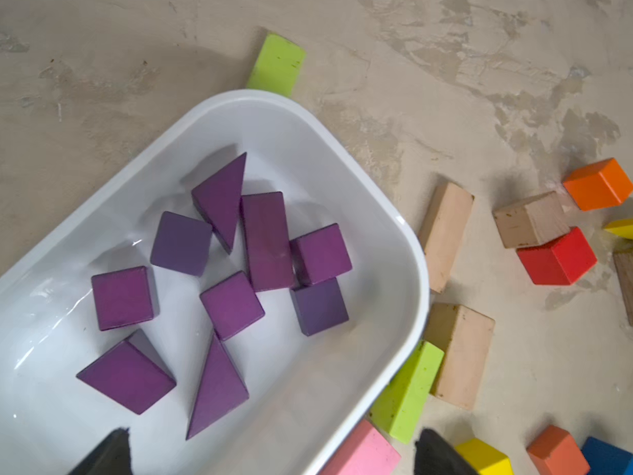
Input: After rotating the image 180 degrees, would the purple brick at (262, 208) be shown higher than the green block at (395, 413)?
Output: no
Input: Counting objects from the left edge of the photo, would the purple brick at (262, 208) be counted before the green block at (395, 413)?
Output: yes
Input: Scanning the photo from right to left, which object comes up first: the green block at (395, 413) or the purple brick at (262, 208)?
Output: the green block
